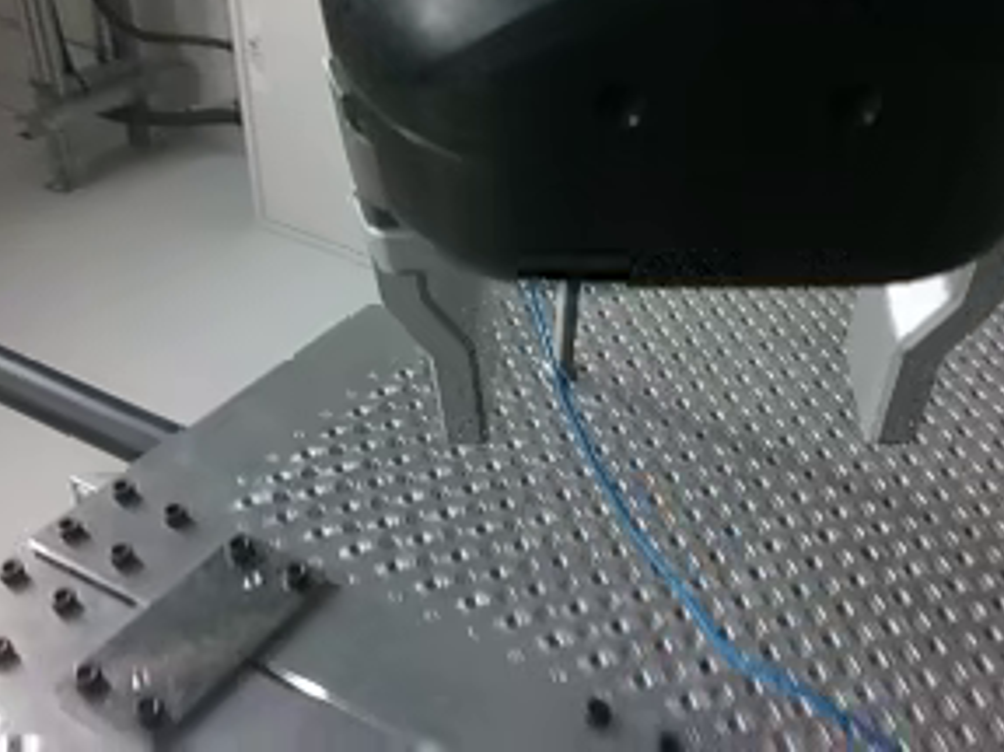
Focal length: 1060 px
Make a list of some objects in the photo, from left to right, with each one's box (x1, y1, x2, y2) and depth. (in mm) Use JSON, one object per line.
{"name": "metal plate", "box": [59, 542, 325, 738], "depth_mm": 422}
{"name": "black bolt", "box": [136, 696, 164, 728], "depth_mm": 388}
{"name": "black bolt", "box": [283, 563, 311, 595], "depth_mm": 442}
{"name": "metal pin", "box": [553, 280, 581, 378], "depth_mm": 565}

